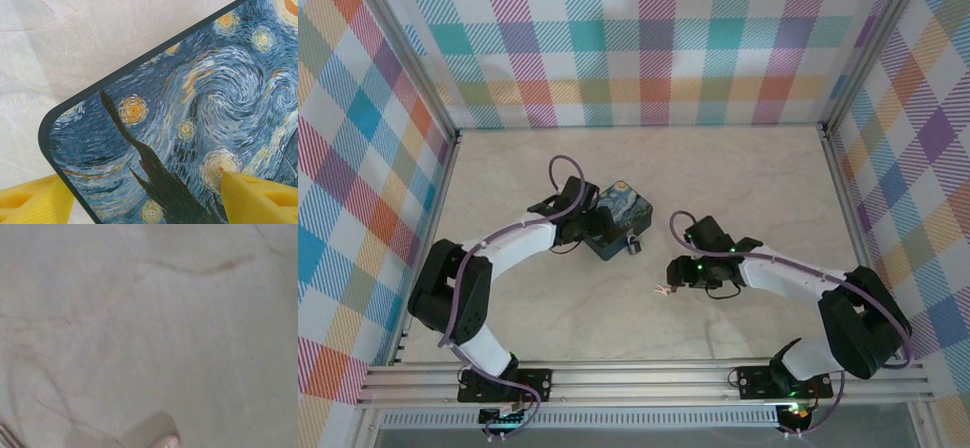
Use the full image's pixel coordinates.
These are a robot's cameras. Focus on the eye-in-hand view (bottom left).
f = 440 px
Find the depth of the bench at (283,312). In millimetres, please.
111 mm.

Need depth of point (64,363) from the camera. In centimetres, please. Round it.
13 cm.

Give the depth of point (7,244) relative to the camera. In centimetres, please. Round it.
13 cm.

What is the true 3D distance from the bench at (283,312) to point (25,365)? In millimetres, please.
75 mm.

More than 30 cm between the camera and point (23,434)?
No.

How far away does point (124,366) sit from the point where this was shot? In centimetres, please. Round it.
12 cm.

